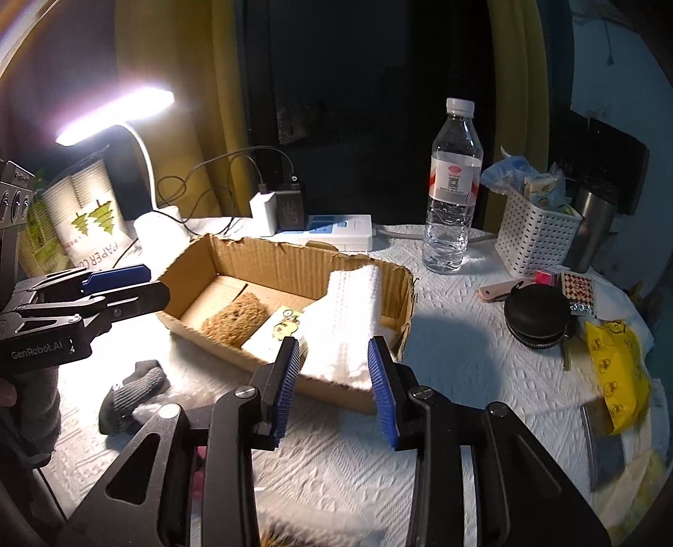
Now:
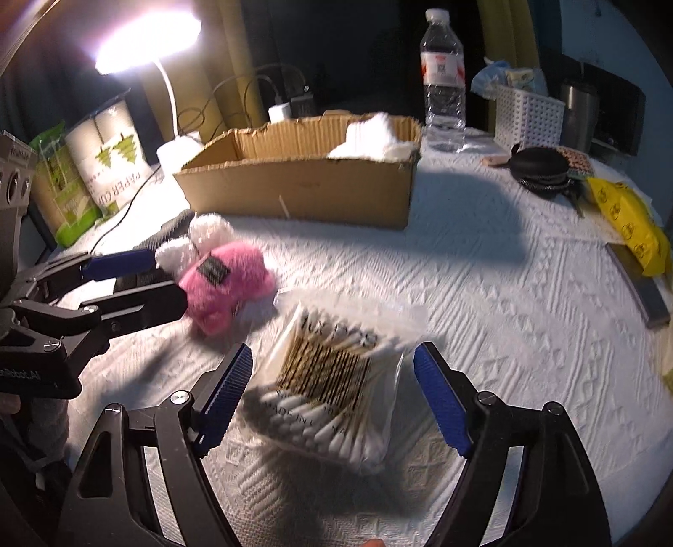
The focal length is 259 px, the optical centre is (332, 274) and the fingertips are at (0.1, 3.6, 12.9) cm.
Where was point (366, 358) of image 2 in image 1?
out of view
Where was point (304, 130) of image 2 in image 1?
[284, 255]
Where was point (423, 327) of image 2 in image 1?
[370, 522]
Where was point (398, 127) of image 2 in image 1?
[389, 275]
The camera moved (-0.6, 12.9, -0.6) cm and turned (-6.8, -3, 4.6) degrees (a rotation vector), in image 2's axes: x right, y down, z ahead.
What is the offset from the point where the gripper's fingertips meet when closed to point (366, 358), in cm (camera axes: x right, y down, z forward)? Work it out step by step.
In image 1: out of view, so can't triangulate
Estimated depth ≈ 11.0 cm
Right of the camera = (x - centre x) · depth / focal length = (366 - 332) · 11.0 / 259 = 1.4 cm
Down from the camera = (y - centre y) · depth / focal length = (358 - 274) · 11.0 / 259 = 3.6 cm
From the fingertips = (right, down, depth) - fingertips = (1.4, 3.6, 11.0) - (0.1, 3.6, 12.9) = (1.3, 0.0, -1.9) cm
Is that point where the fingertips would close? yes
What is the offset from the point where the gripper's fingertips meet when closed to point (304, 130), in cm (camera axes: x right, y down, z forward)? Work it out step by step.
In image 1: (284, 255)
Lens distortion: too large to triangulate
Estimated depth ≈ 28.6 cm
Right of the camera ≈ -3.5 cm
Down from the camera ≈ -18.0 cm
From the fingertips = (right, down, depth) - fingertips = (-3.5, -18.0, 28.6) - (0.1, 3.6, 12.9) = (-3.6, -21.6, 15.7) cm
Is that point where the fingertips would close? no
